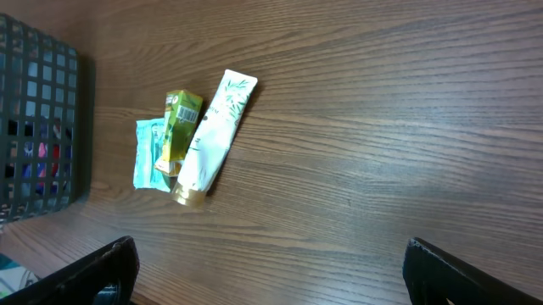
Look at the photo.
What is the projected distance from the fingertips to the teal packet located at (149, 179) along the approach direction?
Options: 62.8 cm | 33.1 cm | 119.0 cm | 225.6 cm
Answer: 33.1 cm
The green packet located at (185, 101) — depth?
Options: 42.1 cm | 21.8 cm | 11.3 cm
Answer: 42.1 cm
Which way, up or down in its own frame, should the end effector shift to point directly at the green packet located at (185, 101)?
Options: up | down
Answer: down
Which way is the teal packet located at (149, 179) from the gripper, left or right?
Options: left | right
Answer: left
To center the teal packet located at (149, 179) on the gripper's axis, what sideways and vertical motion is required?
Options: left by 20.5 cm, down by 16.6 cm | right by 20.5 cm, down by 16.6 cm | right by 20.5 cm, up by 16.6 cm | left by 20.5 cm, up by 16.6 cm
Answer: left by 20.5 cm, down by 16.6 cm
